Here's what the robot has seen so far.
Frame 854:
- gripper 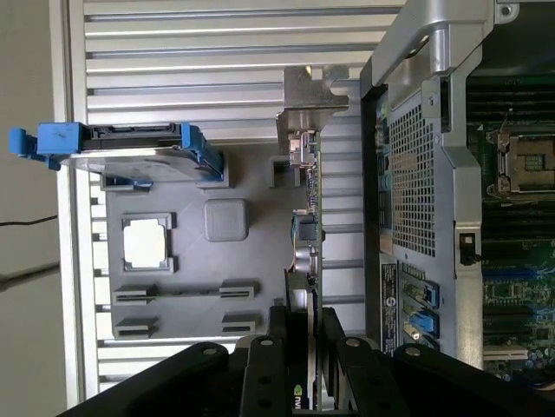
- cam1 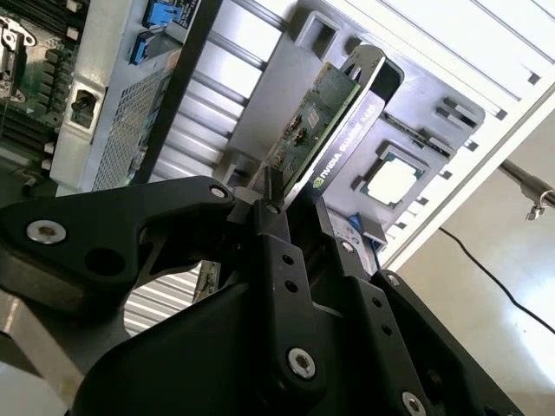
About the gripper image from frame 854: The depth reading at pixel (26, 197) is 123.3cm.
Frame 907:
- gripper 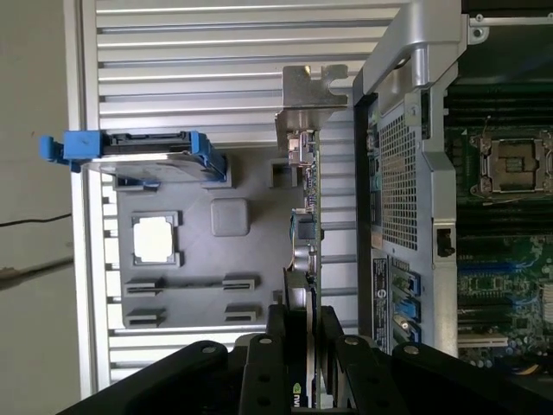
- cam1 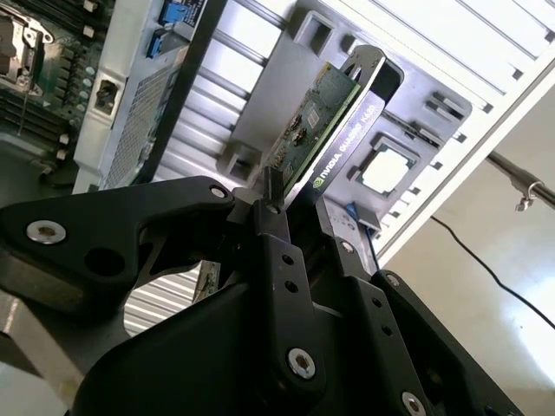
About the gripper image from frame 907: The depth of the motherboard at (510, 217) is 38.3cm.
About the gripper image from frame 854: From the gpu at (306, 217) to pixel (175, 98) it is 27.3cm.
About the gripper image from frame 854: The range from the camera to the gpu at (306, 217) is 16.9cm.
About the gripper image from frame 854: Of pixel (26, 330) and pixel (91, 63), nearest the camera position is pixel (91, 63).
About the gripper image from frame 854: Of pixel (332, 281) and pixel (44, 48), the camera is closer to pixel (332, 281).
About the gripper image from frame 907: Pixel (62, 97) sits 124.2cm from the camera.
